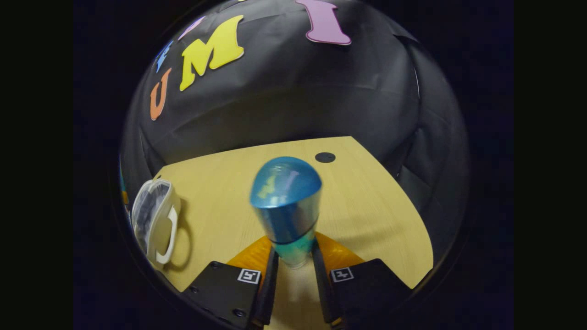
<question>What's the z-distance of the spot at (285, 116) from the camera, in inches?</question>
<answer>21.2</answer>
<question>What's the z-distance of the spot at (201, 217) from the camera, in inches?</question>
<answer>11.1</answer>
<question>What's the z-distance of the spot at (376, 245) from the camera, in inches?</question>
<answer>7.3</answer>
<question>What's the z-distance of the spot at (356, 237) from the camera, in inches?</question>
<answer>8.2</answer>
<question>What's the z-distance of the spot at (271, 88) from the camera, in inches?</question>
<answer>18.0</answer>
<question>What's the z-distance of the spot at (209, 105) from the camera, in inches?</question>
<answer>19.5</answer>
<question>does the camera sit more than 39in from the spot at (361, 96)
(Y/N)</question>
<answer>N</answer>
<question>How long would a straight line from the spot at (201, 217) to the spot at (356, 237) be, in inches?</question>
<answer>12.2</answer>
